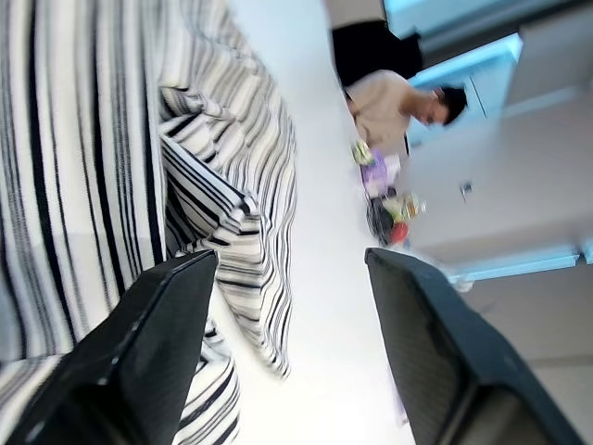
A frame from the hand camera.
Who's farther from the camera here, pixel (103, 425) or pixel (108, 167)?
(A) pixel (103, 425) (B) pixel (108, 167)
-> B
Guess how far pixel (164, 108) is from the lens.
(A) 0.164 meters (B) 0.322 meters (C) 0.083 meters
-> A
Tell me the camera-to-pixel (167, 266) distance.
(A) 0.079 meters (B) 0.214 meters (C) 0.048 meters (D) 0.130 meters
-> A
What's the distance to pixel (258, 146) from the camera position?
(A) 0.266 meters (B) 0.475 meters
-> A
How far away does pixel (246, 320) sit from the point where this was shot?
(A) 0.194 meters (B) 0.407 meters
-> A
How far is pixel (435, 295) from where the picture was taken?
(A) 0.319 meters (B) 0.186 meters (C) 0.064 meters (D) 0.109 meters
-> C
